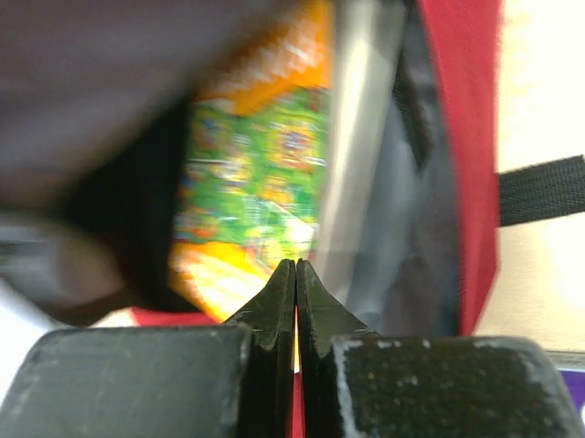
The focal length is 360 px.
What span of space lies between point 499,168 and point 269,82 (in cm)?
13.0

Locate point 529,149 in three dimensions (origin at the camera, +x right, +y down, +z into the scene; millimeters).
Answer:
(104, -34, 161)

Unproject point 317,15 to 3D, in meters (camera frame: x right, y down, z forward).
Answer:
(0.009, -0.108, 0.185)

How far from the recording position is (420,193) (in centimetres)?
18.6

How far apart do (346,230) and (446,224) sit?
54mm

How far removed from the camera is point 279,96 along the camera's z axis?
20.5cm

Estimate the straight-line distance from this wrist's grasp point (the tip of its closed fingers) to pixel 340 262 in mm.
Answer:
65

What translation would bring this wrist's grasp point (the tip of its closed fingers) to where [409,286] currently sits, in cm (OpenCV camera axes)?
(6.0, 1.6, 4.4)

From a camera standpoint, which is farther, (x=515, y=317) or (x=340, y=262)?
(x=340, y=262)

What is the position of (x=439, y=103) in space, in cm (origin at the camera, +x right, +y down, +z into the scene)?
(6.9, -6.0, 17.7)

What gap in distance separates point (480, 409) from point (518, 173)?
16.5cm

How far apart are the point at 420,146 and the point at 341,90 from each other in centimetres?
5.1

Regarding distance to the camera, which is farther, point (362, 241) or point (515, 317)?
point (362, 241)

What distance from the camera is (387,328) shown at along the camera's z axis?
0.201m

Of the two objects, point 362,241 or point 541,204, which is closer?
point 541,204

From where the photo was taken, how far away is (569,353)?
160 mm

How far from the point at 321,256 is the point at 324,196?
35 mm

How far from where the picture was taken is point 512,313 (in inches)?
6.79

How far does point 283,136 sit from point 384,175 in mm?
61

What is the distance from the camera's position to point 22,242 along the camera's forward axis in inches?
5.30

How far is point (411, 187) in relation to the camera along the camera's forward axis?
18.9 centimetres

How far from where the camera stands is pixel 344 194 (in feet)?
0.663

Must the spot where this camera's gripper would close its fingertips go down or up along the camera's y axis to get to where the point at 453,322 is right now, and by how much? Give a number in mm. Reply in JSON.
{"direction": "down", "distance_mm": 31}

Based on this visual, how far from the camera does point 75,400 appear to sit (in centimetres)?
3.0

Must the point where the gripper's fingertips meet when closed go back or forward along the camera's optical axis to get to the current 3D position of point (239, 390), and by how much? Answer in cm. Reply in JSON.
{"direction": "back", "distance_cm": 11.6}
